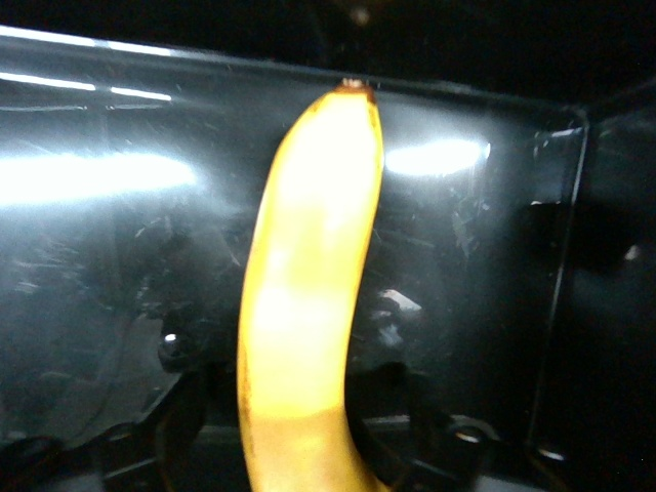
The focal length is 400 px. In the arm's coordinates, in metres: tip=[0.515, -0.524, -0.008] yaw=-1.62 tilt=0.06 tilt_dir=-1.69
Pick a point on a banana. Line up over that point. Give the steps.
Banana: pixel (320, 202)
Spot straight below the gripper: (306, 400)
Error right in the picture ≈ 0.006 m
Error up in the picture ≈ 0.079 m
Picture right, in the arm's axes = (cos(yaw), sin(yaw)) = (cos(-1.62), sin(-1.62)) = (-0.049, -0.999)
Picture up, in the arm's axes = (-sin(yaw), cos(yaw)) = (0.999, -0.049)
Move = error right * picture right + error up * picture up = 0.006 * (-0.049, -0.999) + 0.079 * (0.999, -0.049) = (0.079, -0.010) m
Target = tip + move = (0.515, -0.524) + (0.079, -0.010) = (0.594, -0.534) m
Length of the move = sqrt(0.079^2 + (-0.010)^2) = 0.080 m
Lined up already (within 0.02 m)? 0.080 >= 0.02, so no
